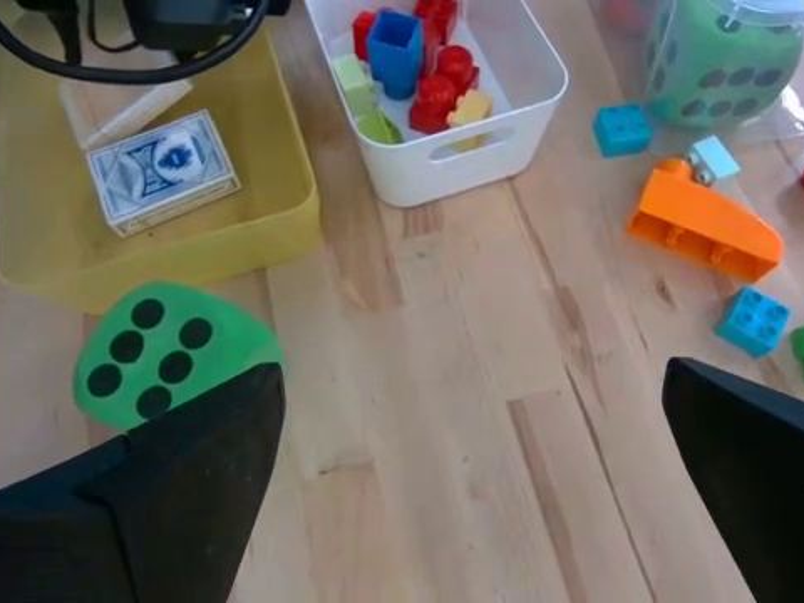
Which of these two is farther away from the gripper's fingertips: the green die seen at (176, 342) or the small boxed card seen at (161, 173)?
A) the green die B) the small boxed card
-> B
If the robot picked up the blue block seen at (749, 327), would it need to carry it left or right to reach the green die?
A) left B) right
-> A
